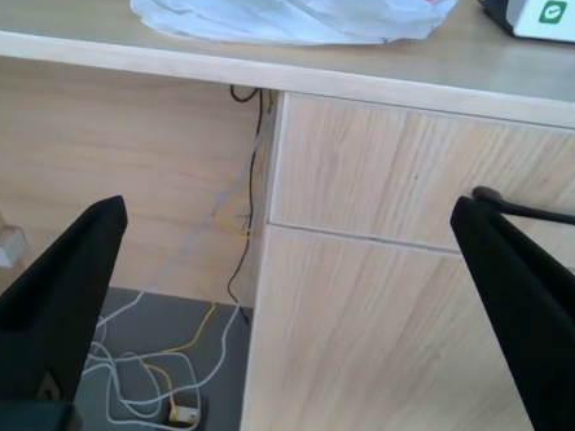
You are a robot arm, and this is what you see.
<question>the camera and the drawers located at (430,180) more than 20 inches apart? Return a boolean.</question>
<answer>false</answer>
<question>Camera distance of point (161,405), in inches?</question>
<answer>39.9</answer>
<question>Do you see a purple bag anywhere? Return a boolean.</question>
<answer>false</answer>
